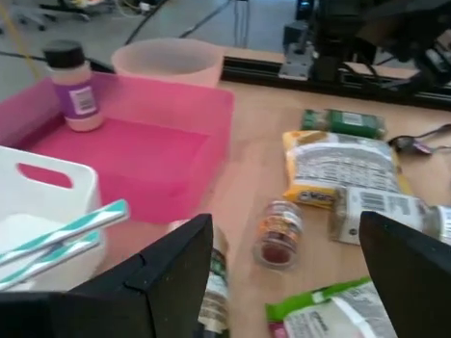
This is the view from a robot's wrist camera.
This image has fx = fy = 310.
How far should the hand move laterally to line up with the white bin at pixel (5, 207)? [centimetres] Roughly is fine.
25 centimetres to the left.
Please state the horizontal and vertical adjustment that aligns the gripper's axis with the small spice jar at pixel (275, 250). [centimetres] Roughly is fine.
You'd move 1 centimetre to the right and 10 centimetres down.
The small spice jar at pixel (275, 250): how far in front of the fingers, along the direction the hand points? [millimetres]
About 130 millimetres along the axis.
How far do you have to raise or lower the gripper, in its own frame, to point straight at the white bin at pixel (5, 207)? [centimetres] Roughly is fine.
For the arm to point straight at the white bin at pixel (5, 207), its up/down shift in gripper coordinates is 8 centimetres down.
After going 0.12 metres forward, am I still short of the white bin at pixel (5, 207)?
Yes.
